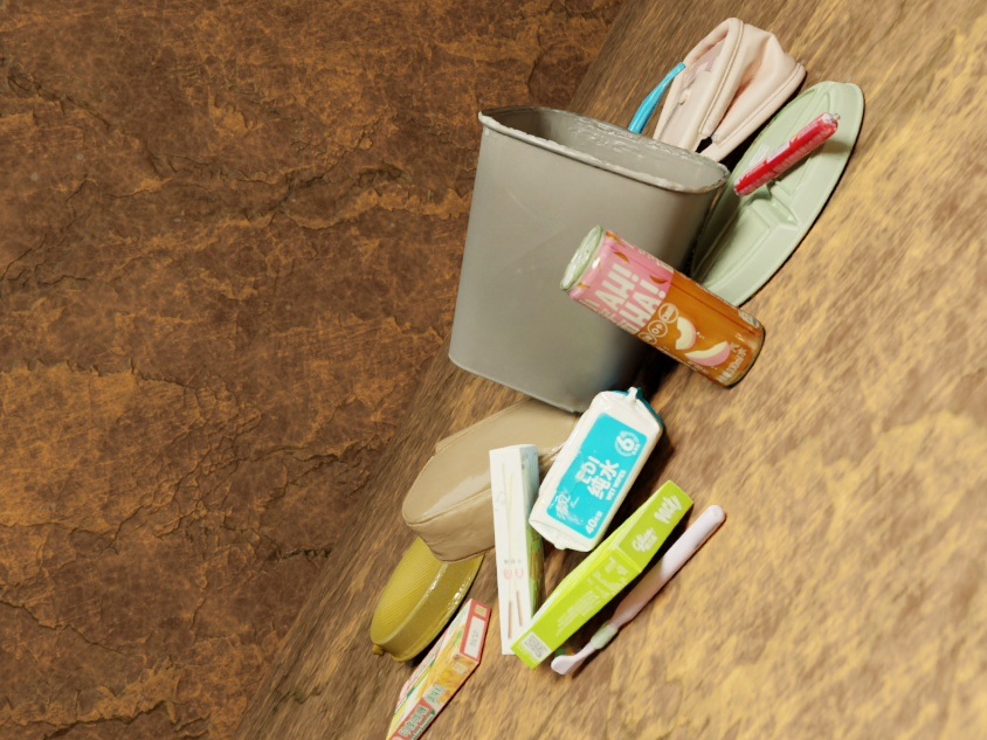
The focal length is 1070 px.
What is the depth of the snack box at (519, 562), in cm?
85.4
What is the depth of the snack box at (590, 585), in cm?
76.2
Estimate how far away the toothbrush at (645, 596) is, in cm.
73.1
